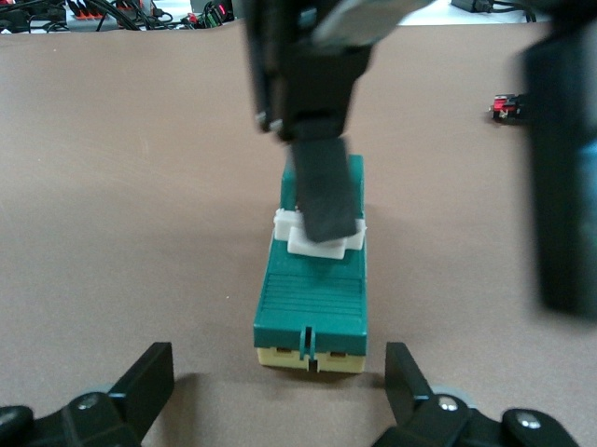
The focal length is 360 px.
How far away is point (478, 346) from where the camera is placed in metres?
0.16

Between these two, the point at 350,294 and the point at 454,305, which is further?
the point at 454,305

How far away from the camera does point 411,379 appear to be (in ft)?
0.39

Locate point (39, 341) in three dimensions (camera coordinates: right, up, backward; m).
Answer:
(-0.122, -0.053, -0.167)

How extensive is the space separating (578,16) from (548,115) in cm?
2.1

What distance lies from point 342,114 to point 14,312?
0.19 meters

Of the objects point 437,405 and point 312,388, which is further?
point 312,388

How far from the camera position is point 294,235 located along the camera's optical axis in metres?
0.16

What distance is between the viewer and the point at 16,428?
95 mm

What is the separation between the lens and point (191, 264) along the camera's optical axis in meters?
0.20

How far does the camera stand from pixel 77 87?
430 millimetres

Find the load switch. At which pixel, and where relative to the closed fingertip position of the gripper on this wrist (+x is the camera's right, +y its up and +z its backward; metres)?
[312, 298], offset (0.015, 0.034, 0.019)

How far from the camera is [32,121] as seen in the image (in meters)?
0.35

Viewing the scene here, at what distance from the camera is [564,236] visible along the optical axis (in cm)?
9.0

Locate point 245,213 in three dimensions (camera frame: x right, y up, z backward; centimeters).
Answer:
(-3.6, 0.9, -23.6)

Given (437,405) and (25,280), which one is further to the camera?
(25,280)

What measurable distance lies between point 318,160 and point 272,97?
32mm

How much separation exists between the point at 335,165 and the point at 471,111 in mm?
275
